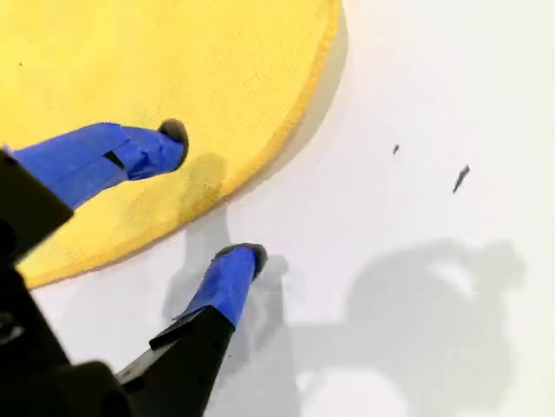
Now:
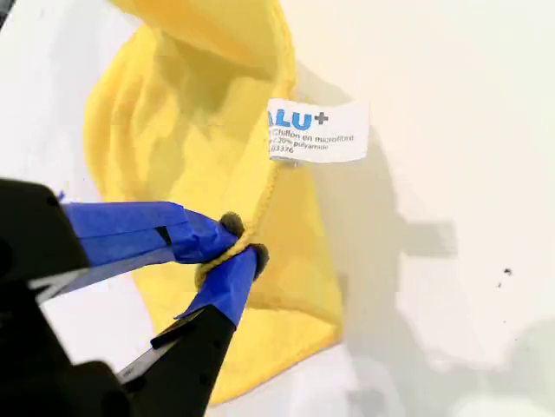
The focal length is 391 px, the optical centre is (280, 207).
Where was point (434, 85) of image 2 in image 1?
out of view
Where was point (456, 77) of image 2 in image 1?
out of view
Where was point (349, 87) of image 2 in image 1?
out of view
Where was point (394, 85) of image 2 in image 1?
out of view
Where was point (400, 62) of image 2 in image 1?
out of view
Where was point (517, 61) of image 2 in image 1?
out of view
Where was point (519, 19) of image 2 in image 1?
out of view
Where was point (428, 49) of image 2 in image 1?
out of view
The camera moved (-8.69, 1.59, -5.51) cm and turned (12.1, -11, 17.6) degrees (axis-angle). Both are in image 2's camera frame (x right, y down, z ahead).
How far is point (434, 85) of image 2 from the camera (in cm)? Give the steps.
In image 1: out of view, so can't triangulate
Depth ≈ 24.0 cm
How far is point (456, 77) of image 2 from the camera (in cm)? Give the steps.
In image 1: out of view, so can't triangulate
Depth ≈ 23.4 cm
